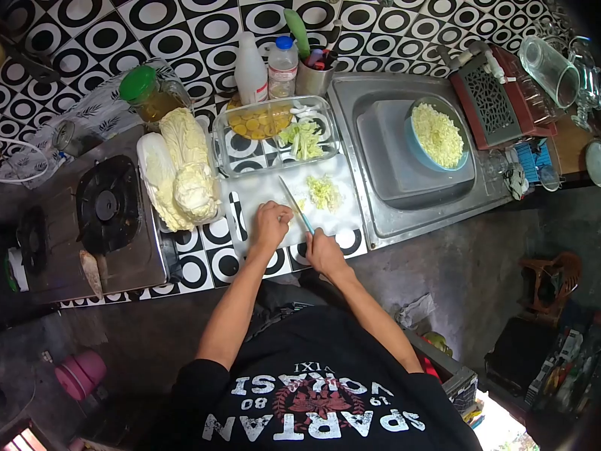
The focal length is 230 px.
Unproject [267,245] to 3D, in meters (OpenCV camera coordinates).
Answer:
(-0.065, 0.040, 0.461)

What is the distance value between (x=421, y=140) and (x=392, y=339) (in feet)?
1.491

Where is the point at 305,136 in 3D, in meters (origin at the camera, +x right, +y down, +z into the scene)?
(0.014, -0.220, 0.545)

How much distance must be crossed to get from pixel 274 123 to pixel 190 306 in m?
1.236

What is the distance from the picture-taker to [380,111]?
0.547 metres

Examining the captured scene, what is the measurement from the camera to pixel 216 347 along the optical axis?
12.35 inches

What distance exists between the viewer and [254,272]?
419 millimetres

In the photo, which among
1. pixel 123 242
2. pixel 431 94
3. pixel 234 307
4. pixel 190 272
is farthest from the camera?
pixel 431 94

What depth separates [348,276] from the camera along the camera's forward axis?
44.1 centimetres

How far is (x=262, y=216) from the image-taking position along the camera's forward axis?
486 mm

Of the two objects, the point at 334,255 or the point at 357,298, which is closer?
the point at 357,298

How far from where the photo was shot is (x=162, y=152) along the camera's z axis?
37.8cm

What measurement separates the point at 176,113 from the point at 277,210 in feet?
1.007

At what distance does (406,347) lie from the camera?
0.340 meters

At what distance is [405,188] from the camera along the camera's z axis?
56.6cm

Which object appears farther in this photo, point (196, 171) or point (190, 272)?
point (190, 272)

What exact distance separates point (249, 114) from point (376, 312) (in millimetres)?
548

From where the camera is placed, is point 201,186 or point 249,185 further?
point 249,185

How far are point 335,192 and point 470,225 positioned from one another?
5.751 feet

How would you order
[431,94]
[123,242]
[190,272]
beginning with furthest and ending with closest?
[431,94], [190,272], [123,242]

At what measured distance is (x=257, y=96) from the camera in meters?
0.479

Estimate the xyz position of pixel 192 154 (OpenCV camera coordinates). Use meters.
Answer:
(-0.220, -0.147, 0.421)

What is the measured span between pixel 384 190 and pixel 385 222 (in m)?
0.115
